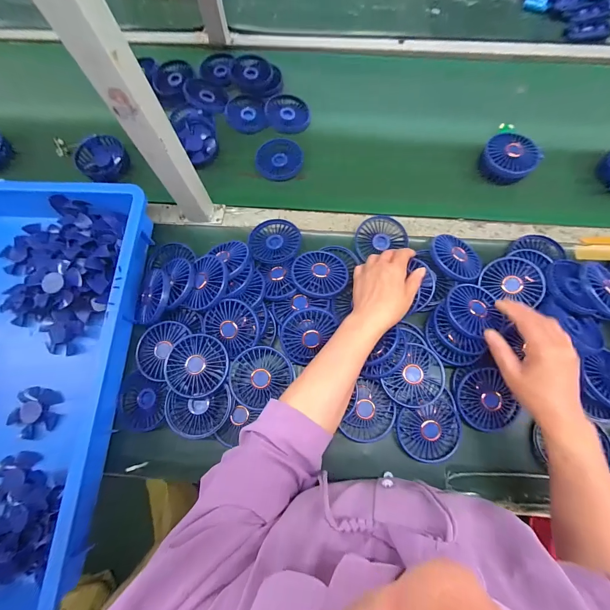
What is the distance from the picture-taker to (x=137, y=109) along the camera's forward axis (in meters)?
0.339

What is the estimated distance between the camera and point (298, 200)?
680mm

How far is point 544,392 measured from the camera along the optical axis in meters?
0.348

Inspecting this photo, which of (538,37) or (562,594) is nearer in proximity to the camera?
(562,594)

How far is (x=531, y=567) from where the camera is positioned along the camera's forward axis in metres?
0.240

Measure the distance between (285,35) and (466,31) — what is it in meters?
0.382

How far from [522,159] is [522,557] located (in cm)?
56.1

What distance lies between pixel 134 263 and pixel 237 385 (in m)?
0.242

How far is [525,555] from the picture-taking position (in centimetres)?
25.0

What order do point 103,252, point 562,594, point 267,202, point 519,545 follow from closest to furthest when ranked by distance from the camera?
point 562,594 < point 519,545 < point 103,252 < point 267,202

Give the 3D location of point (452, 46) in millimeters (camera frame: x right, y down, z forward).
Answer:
(298, -524, 634)

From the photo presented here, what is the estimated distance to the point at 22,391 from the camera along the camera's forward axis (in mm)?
457

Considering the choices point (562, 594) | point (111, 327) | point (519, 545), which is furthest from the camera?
point (111, 327)

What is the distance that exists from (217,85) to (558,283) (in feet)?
2.287

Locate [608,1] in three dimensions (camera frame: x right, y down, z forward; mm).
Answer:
(627, -627, 648)

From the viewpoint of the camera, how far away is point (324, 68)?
0.619m

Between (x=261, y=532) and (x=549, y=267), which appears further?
(x=549, y=267)

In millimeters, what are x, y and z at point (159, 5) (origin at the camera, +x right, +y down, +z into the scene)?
(-338, -693, 726)

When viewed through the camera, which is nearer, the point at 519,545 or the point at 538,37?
the point at 519,545

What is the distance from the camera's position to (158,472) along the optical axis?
1.475ft

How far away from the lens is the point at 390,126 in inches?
25.94

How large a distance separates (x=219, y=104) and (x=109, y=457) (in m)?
0.641

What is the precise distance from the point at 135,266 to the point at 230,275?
0.489 ft
